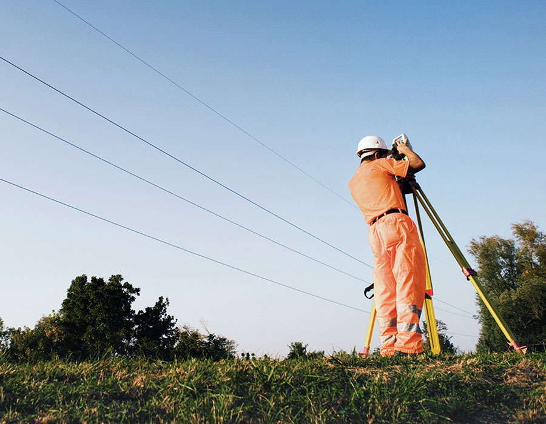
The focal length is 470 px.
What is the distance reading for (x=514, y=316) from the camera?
3712 centimetres

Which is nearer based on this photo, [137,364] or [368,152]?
[137,364]

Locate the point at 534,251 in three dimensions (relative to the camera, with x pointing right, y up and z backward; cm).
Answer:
(2342, -356, -4206)

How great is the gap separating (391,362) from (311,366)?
42.0 inches

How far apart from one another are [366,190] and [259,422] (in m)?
4.65

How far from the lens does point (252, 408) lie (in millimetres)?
3721

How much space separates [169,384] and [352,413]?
1.59m

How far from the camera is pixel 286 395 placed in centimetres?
393

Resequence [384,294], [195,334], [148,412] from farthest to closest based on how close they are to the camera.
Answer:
[195,334]
[384,294]
[148,412]

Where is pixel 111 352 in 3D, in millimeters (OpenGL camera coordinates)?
(-1897, -1661, -5523)

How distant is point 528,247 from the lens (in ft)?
139

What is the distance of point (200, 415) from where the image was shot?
3.59 meters

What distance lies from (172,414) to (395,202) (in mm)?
4743

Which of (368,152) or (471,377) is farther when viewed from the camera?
(368,152)

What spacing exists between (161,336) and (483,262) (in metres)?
29.3

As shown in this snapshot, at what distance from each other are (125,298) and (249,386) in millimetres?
38898

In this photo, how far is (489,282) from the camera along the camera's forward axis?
41.7 m

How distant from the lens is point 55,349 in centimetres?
3822

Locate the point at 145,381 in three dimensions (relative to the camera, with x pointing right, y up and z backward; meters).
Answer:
(-1.16, -1.55, -4.28)

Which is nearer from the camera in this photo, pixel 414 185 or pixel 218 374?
pixel 218 374

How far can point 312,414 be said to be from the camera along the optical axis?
3.70m

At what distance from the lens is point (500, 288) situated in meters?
41.2

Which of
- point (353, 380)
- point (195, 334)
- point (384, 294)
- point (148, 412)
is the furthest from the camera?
point (195, 334)
